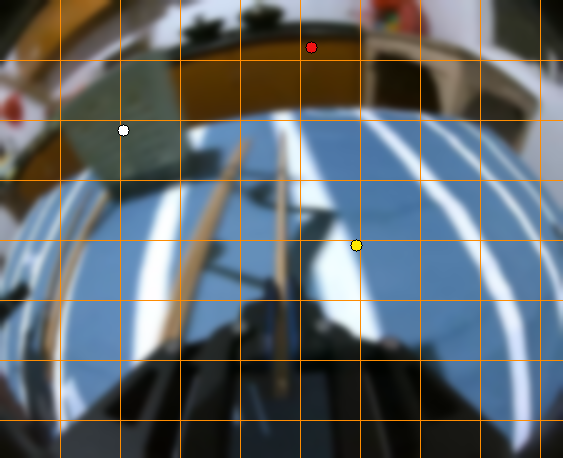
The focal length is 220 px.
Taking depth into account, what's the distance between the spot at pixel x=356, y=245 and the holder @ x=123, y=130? About 236 millimetres apart.
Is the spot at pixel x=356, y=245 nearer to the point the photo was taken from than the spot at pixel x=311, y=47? Yep.
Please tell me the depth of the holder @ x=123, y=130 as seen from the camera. Maybe 156 millimetres.
